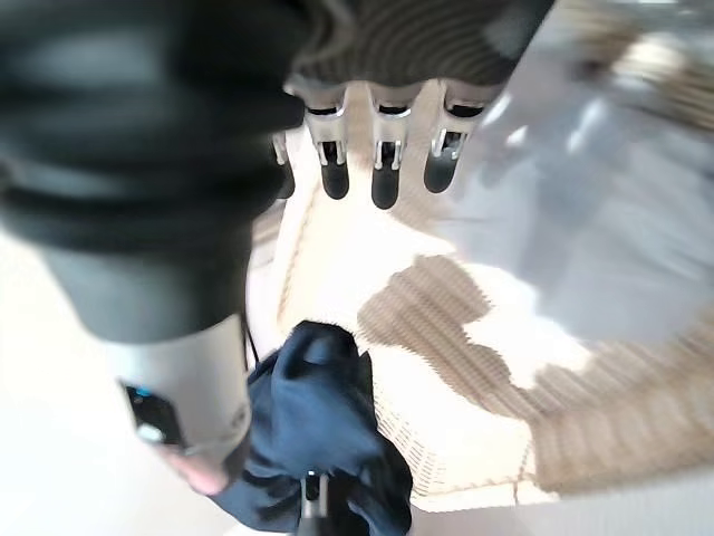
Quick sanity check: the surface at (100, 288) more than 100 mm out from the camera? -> Nope
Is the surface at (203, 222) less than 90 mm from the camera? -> Yep
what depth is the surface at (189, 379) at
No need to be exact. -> 72 mm
